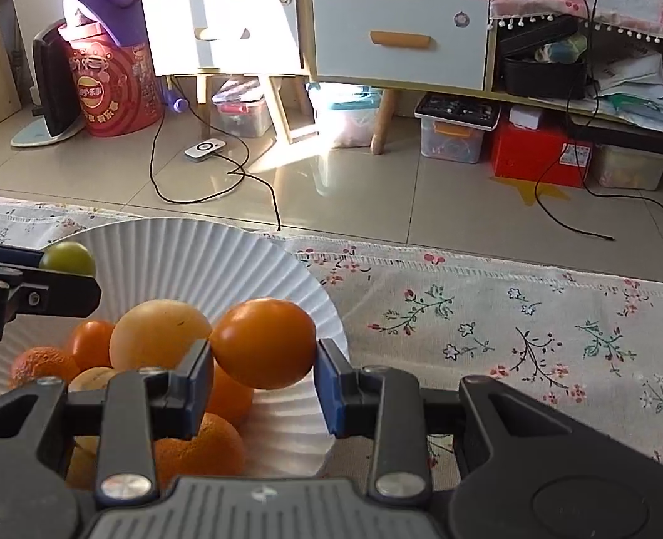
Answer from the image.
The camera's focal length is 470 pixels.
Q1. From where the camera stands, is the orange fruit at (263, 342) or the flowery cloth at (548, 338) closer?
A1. the orange fruit

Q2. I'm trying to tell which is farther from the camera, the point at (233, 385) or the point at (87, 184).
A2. the point at (87, 184)

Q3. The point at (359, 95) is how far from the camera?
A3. 1024mm

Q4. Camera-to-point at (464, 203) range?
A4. 934mm

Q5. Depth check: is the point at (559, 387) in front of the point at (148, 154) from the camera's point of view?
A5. yes

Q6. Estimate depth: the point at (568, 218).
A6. 894mm

